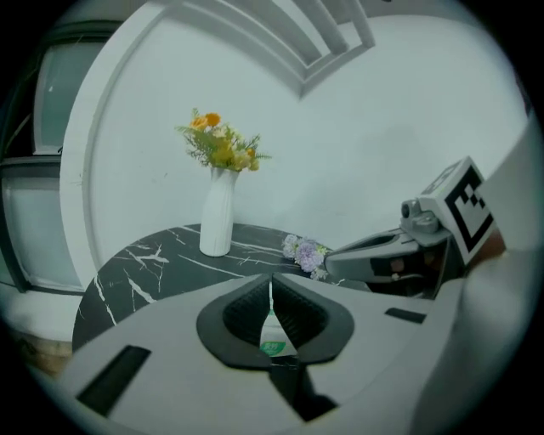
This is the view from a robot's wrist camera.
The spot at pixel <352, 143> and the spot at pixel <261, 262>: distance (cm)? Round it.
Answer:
66 centimetres
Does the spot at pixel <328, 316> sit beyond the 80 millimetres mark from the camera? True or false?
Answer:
false
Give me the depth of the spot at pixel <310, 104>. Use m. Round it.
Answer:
0.66 metres
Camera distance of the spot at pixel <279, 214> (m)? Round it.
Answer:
0.83 metres
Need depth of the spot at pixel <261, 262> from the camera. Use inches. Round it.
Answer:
15 inches
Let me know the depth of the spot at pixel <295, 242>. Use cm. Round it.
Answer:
42 centimetres
